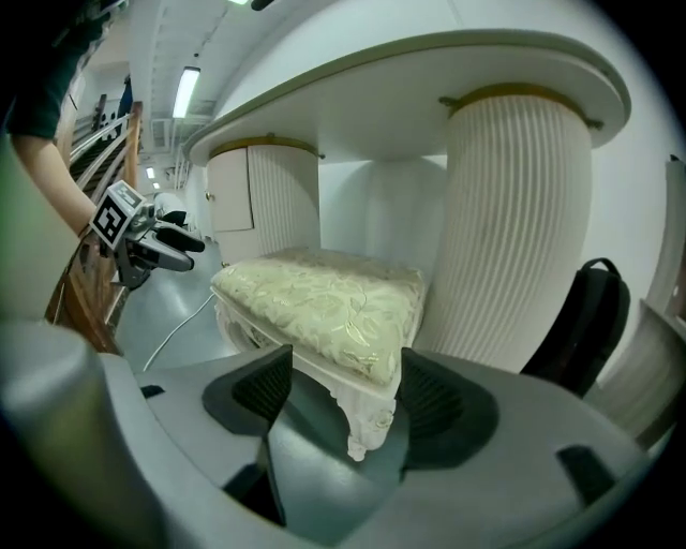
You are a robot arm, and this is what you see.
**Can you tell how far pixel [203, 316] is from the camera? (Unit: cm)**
81.0cm.

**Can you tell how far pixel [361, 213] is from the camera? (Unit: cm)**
74.6cm.

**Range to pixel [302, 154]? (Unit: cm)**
42.4cm.

